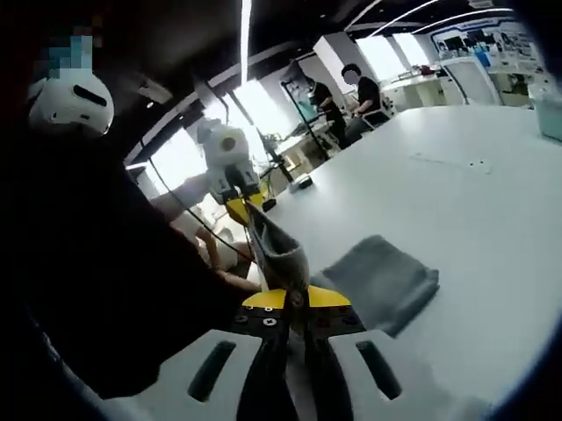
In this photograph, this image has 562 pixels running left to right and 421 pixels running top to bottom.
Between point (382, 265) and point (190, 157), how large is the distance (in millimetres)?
4820

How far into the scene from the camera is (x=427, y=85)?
1.910 metres

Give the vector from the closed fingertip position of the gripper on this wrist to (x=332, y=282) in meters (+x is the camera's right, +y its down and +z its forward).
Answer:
(0.062, 0.086, 0.180)

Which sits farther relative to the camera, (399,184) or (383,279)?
(399,184)

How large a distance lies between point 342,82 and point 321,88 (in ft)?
6.856

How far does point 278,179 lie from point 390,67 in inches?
190.62

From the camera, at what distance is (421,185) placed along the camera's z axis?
369 millimetres

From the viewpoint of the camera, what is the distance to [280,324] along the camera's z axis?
0.068 m

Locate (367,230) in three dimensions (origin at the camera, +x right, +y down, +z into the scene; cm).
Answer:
(16.3, 5.6, 37.3)

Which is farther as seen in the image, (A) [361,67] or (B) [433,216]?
(A) [361,67]

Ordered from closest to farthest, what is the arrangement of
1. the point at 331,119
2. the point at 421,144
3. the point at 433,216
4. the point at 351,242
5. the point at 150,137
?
the point at 433,216 → the point at 351,242 → the point at 421,144 → the point at 331,119 → the point at 150,137

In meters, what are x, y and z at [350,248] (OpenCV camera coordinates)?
(0.119, 0.089, 0.352)

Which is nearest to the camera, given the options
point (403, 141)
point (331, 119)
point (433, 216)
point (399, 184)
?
point (433, 216)

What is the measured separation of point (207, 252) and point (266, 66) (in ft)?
15.780

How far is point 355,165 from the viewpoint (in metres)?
0.690

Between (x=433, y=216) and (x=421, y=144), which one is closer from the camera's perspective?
(x=433, y=216)

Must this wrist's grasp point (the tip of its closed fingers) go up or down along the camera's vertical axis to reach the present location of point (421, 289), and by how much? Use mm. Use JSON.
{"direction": "down", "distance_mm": 64}

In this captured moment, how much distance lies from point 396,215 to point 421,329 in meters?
0.251

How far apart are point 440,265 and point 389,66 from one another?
234.43 inches

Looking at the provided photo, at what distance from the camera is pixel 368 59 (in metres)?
3.613

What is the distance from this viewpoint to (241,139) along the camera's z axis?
0.272 meters

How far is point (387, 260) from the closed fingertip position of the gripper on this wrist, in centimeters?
21.1

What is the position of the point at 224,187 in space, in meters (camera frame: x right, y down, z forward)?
(-0.102, -0.026, 0.269)

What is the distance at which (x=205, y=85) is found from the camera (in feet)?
2.390

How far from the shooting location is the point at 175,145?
3.898 metres

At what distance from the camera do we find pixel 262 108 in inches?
168.23

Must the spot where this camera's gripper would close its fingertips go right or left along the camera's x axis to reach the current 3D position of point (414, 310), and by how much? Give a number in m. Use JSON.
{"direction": "right", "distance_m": 0.152}
